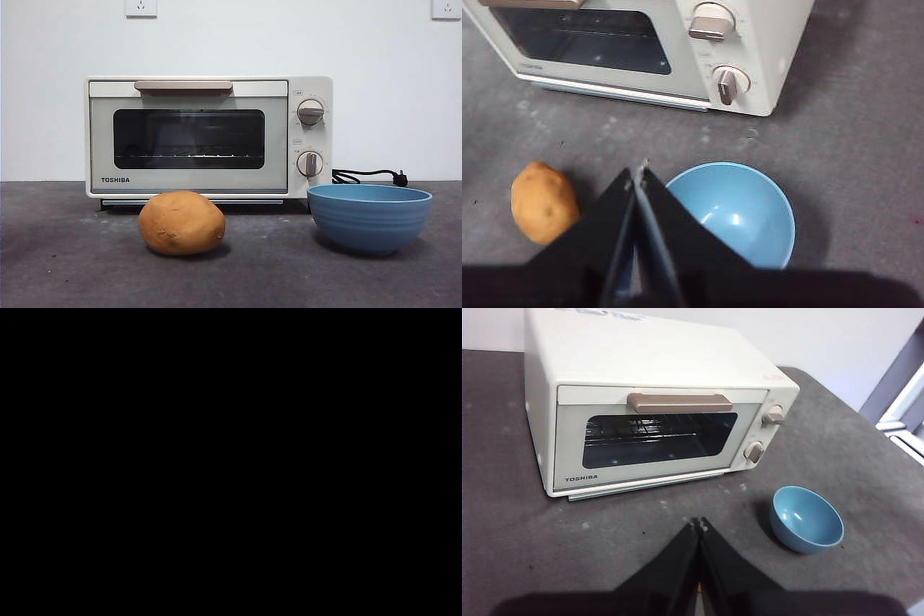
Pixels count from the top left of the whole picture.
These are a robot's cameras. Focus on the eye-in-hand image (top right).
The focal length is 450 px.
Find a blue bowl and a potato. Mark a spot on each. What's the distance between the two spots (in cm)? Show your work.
Blue bowl: pixel (736, 211), depth ≈ 41.1 cm
Potato: pixel (544, 201), depth ≈ 43.5 cm
Difference in the image plane ≈ 18.0 cm
Depth difference = 43.5 − 41.1 = 2.4 cm
Total distance = √(difference in the image plane² + depth difference²) = √(18.0² + 2.4²) = 18.2 cm
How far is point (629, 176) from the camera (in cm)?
12.2
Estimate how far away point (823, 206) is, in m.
0.400
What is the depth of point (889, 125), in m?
0.428
